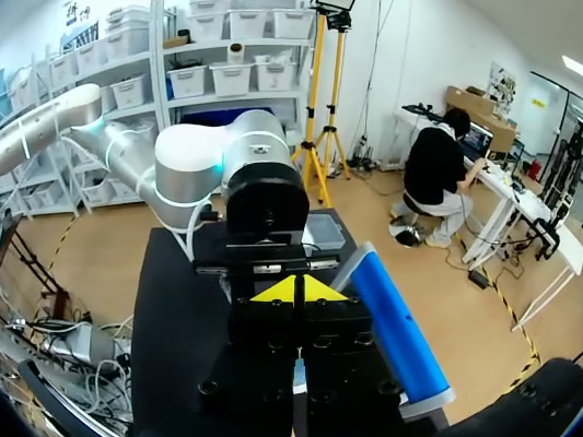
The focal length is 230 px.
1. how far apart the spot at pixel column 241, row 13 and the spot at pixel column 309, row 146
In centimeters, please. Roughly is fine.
118 cm.
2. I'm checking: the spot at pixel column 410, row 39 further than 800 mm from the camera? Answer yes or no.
Yes.
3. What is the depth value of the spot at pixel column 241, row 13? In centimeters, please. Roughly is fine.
109 cm.
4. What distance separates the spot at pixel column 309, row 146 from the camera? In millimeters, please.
1762 mm.
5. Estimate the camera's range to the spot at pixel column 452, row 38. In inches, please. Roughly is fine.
68 in.
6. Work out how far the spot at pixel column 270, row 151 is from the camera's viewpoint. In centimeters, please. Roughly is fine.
27 cm.
